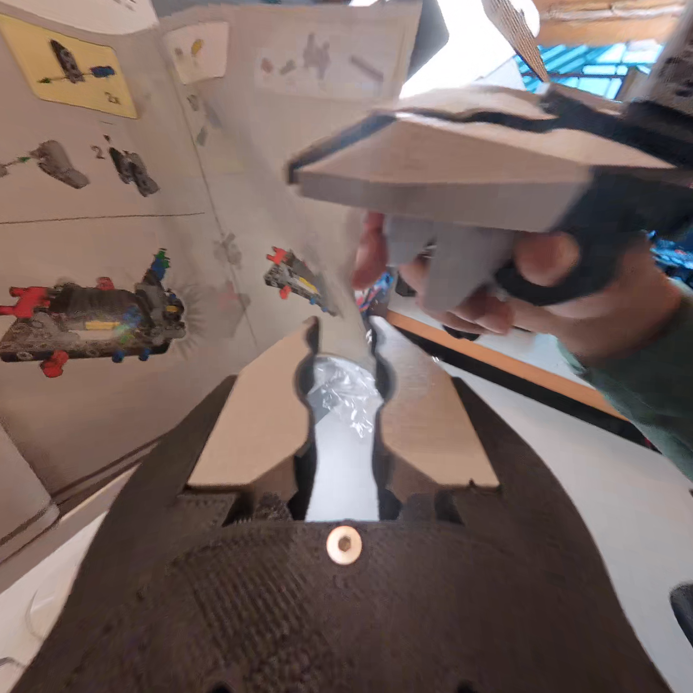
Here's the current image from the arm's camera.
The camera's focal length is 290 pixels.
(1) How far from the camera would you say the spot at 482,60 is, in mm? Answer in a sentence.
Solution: I'd say 328 mm.
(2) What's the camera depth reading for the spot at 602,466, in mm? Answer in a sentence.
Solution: The depth is 441 mm.
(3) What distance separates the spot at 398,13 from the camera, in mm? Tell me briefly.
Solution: Approximately 91 mm.
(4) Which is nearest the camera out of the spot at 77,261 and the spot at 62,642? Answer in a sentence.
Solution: It's the spot at 62,642.
